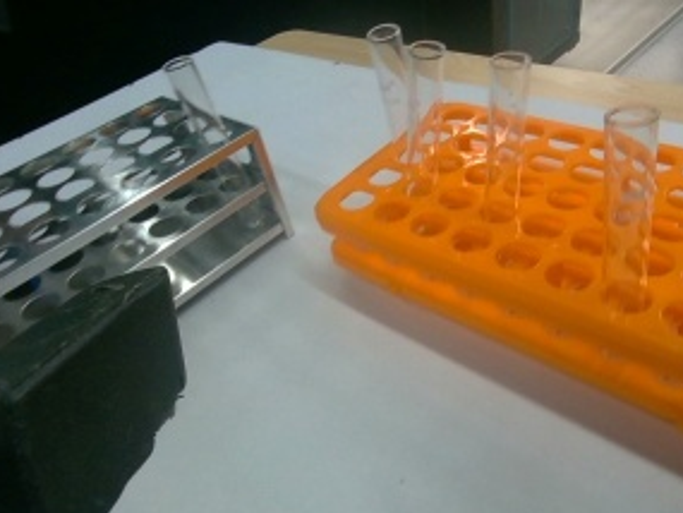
The physical width of the test tube at (631, 121) comes out to 1.4 cm.
From the lens, the test tube at (631, 121) is about 15.2 cm away.
The orange rack lies at roughly 21.5 cm from the camera.
